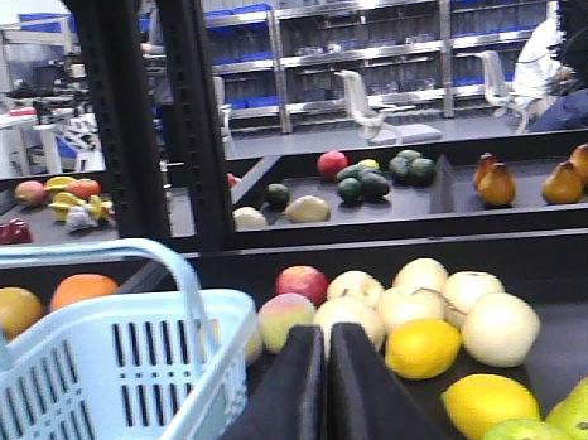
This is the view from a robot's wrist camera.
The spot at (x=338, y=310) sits 71.4 centimetres from the camera.
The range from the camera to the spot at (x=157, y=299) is 60.5 centimetres.
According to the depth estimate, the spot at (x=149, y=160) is 104.4 centimetres from the camera.
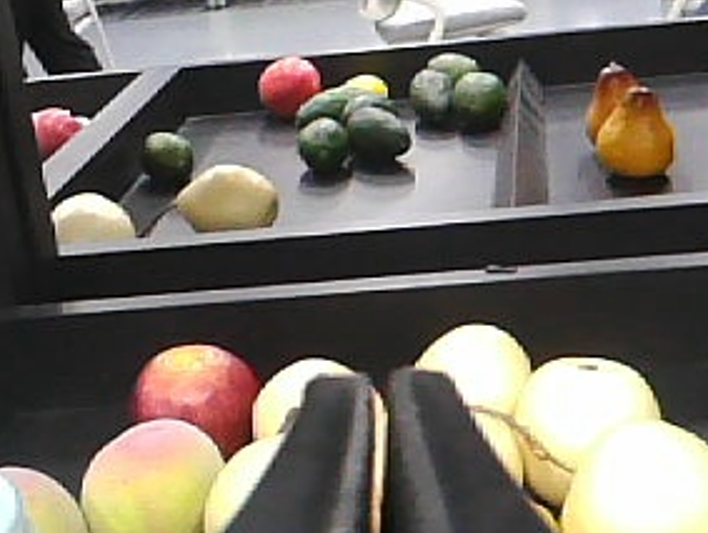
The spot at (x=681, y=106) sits 142.0 centimetres from the camera.
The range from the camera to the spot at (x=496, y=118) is 141.3 centimetres.
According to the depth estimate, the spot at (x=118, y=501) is 64.7 centimetres from the camera.
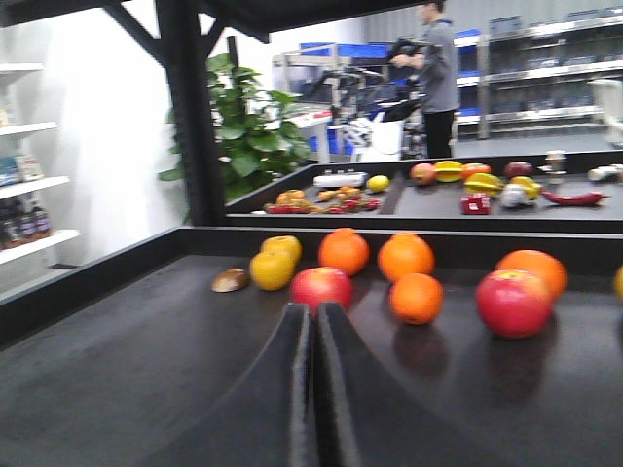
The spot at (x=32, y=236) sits 250.5 centimetres from the camera.
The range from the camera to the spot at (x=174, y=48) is 109.5 centimetres.
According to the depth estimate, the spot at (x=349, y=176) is 165.7 centimetres from the camera.
